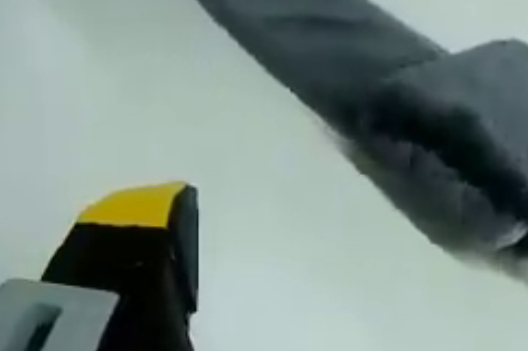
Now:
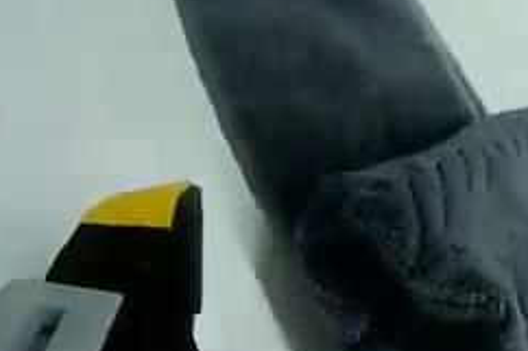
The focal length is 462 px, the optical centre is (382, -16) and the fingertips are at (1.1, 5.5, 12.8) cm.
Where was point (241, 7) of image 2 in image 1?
[290, 47]
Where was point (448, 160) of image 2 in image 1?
[428, 68]
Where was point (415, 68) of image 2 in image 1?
[408, 50]
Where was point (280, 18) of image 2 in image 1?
[315, 45]
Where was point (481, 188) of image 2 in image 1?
[454, 77]
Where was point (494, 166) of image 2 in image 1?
[463, 67]
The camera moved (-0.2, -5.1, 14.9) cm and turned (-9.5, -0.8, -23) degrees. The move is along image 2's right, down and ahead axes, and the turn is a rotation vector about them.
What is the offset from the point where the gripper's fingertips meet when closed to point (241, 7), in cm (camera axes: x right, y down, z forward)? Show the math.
Same point in image 1: (290, 47)
Lens distortion: small
With the camera's turn undone = (290, 47) rotated by (9.5, 0.8, 23) degrees = (295, -67)
Parallax in y = -67 - 7 = -74 px
Pixels from centre = -67 - (-16) = -51 px
Depth = (focal length * move down - pixels from centre * move ahead) / parallax = (462 * (-5.1) - (-51) * 14.9) / (-74) = (-2356.2 - (-759.9)) / (-74) = -1596.3 / (-74) = 21.6 cm
Right of the camera: about -6.8 cm
Down from the camera: about 1.1 cm
Offset = (right, down, depth) - fingertips = (-6.8, 1.1, 21.6) - (1.1, 5.5, 12.8) = (-7.9, -4.4, 8.8) cm
Between the fingers? no
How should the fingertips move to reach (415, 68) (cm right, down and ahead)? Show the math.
Same point in image 1: (408, 50)
Lens distortion: small
With the camera's turn undone = (408, 50) rotated by (9.5, 0.8, 23) degrees = (402, -19)
Parallax in y = -19 - 68 = -87 px
Pixels from centre = -19 - (-16) = -3 px
Depth = (focal length * move down - pixels from centre * move ahead) / parallax = (462 * (-5.1) - (-3) * 14.9) / (-87) = (-2356.2 - (-44.7)) / (-87) = -2311.5 / (-87) = 26.6 cm
Right of the camera = (x - centre x) * depth / focal length = (415 - 382) * 26.6 / 462 = 1.9 cm
Down from the camera = (y - centre y) * depth / focal length = (68 - (-16)) * 26.6 / 462 = 4.8 cm
Offset = (right, down, depth) - fingertips = (1.9, 4.8, 26.6) - (1.1, 5.5, 12.8) = (0.8, -0.7, 13.8) cm
Between the fingers? no
